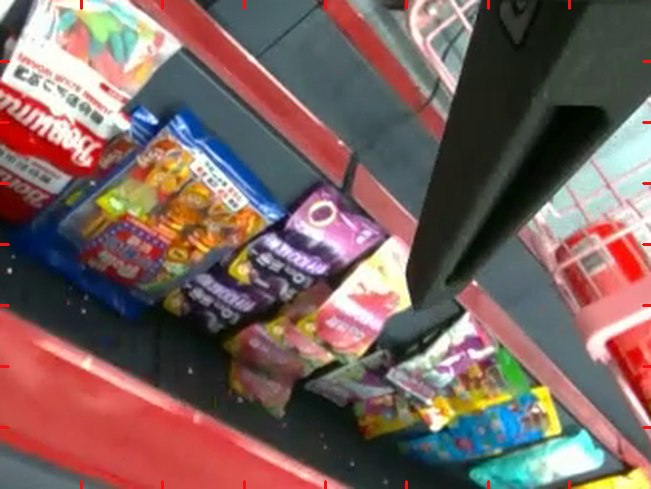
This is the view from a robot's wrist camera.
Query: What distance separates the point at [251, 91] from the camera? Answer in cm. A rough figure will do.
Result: roughly 59 centimeters
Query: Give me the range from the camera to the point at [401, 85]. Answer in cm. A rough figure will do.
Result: roughly 106 centimeters
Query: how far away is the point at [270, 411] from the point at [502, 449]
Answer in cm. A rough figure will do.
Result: roughly 41 centimeters
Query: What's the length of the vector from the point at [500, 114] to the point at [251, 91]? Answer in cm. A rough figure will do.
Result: roughly 52 centimeters
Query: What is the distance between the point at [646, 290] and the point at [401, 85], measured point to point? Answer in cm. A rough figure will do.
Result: roughly 61 centimeters
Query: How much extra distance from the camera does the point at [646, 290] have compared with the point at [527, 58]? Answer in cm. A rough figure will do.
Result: roughly 45 centimeters
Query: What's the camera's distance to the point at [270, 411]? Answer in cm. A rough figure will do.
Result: roughly 88 centimeters
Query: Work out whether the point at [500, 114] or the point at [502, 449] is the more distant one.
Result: the point at [502, 449]
